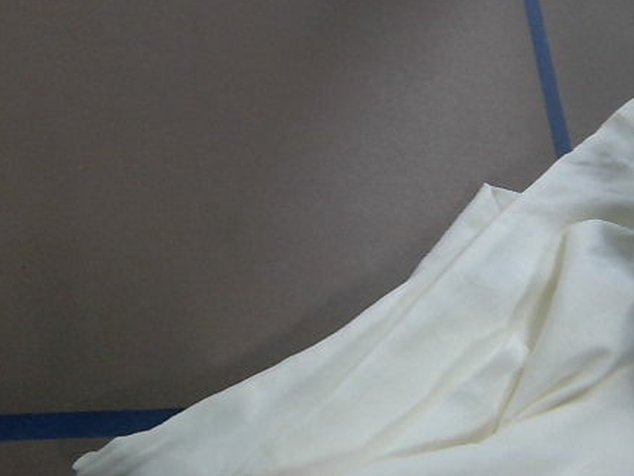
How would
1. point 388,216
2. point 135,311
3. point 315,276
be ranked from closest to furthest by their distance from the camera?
point 135,311 < point 315,276 < point 388,216

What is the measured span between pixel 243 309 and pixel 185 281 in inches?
1.10

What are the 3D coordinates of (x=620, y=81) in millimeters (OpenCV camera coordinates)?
(173, -90, 391)

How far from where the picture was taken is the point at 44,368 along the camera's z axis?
10.44 inches

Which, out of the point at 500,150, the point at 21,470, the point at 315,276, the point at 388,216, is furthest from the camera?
the point at 500,150

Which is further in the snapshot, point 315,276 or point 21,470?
point 315,276

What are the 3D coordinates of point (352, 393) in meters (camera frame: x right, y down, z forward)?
(0.014, 0.061, 0.266)

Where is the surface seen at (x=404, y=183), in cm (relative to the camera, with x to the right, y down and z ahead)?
(4.4, -2.7, 33.8)

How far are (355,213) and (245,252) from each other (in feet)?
0.188

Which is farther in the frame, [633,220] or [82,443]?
[633,220]

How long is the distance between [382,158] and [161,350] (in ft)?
0.470

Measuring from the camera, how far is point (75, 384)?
26.5 centimetres

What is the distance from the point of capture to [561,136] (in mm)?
367

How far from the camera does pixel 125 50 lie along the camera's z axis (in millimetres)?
331

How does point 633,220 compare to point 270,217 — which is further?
point 633,220

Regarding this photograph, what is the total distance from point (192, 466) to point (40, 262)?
4.25 inches

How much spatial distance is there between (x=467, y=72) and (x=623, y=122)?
86 millimetres

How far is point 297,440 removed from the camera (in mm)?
253

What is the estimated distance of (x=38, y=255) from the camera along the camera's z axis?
11.17 inches

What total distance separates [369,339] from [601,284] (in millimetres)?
116

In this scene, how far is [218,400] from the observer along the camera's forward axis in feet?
0.839

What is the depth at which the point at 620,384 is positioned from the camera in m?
0.304

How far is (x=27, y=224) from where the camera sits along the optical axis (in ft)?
0.946
